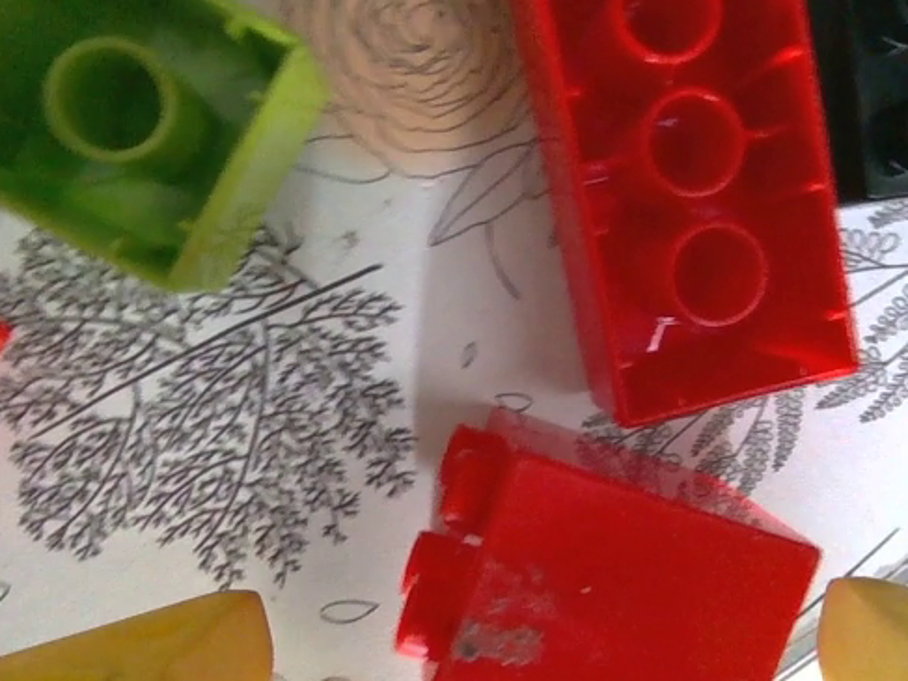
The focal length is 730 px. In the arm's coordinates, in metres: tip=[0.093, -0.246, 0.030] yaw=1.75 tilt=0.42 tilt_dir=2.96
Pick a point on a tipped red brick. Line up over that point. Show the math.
Tipped red brick: pixel (608, 624)
Where the gripper would land: (544, 621)
Gap right in the picture ≈ 0.006 m
Gap up in the picture ≈ 0.004 m
Picture right, in the arm's axes = (cos(yaw), sin(yaw)) = (cos(1.75), sin(1.75)) = (-0.178, 0.984)
Picture up, in the arm's axes = (-sin(yaw), cos(yaw)) = (-0.984, -0.178)
Move = gap right · picture right + gap up · picture up = 0.006 · (-0.178, 0.984) + 0.004 · (-0.984, -0.178) = (-0.005, 0.005) m
Goal = tip + move = (0.093, -0.246) + (-0.005, 0.005) = (0.088, -0.241) m
Length of the move = √((-0.005)² + 0.005²) = 0.007 m
Already lined up (within 0.02 m)? 0.007 < 0.02, so yes
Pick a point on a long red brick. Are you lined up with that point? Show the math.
Long red brick: pixel (683, 152)
Where the gripper would land: (544, 621)
Gap right in the picture ≈ 0.018 m
Gap up in the picture ≈ 0.060 m
Picture right, in the arm's axes = (cos(yaw), sin(yaw)) = (cos(1.75), sin(1.75)) = (-0.178, 0.984)
Picture up, in the arm's axes = (-sin(yaw), cos(yaw)) = (-0.984, -0.178)
Move = gap right · picture right + gap up · picture up = 0.018 · (-0.178, 0.984) + 0.060 · (-0.984, -0.178) = (-0.062, 0.007) m
Goal = tip + move = (0.093, -0.246) + (-0.062, 0.007) = (0.031, -0.239) m
Length of the move = √((-0.062)² + 0.007²) = 0.062 m
Lined up (within 0.02 m)? 0.062 ≥ 0.02, so no
